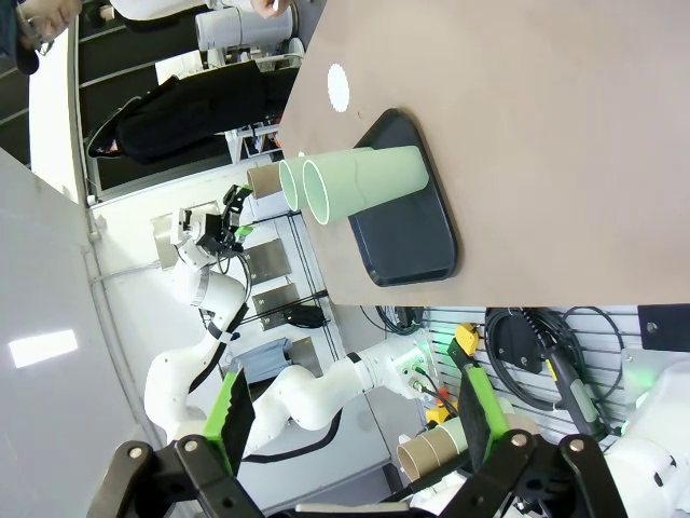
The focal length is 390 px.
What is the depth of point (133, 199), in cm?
381.8
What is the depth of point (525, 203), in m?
0.382
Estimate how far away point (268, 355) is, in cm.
391.5
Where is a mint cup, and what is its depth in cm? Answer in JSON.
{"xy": [346, 183], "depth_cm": 47.2}
